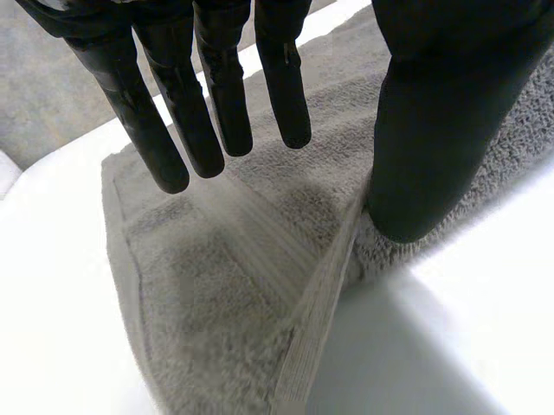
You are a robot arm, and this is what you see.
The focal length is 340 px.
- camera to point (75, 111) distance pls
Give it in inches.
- Approx. 23.9 in.
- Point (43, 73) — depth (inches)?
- Approx. 22.5 in.
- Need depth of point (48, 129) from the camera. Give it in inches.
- Approx. 23.7 in.
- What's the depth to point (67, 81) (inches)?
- Approx. 23.1 in.
